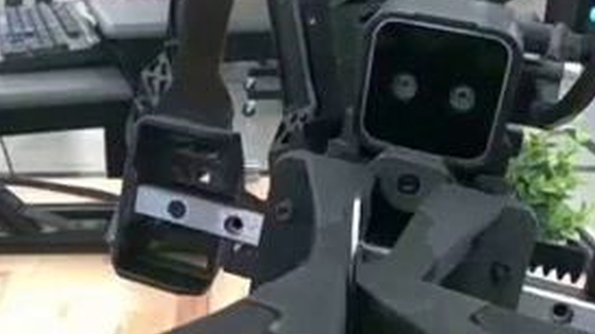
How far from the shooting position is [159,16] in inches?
39.53

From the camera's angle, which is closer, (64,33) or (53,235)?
(53,235)

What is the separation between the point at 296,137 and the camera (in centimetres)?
33.4

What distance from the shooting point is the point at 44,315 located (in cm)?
55.1

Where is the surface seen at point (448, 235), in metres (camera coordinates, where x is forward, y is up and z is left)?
(0.183, -0.018, -0.039)

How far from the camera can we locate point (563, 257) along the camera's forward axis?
0.215m

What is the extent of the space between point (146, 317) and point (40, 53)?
1.891 ft

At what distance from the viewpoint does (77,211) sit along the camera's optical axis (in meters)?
0.678

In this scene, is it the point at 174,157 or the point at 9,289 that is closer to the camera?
the point at 174,157

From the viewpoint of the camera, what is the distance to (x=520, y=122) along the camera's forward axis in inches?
9.13

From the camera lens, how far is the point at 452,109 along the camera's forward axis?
0.226 metres

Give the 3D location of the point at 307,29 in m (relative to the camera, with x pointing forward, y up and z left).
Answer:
(0.354, 0.069, -0.005)

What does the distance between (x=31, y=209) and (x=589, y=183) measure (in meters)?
2.628

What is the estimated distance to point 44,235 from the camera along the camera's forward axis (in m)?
0.638

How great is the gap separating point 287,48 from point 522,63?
6.18 inches

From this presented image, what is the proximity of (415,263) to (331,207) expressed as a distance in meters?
0.031

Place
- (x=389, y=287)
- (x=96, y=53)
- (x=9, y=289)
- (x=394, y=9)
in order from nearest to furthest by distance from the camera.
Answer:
(x=389, y=287), (x=394, y=9), (x=9, y=289), (x=96, y=53)

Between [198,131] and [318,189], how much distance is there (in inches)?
2.23

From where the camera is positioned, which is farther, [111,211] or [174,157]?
[111,211]

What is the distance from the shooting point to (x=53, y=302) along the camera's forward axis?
1.863 ft

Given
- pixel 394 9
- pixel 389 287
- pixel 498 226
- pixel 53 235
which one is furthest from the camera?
pixel 53 235

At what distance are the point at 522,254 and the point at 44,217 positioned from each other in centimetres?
54.2

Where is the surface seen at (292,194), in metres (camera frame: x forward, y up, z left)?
(0.202, -0.008, 0.002)
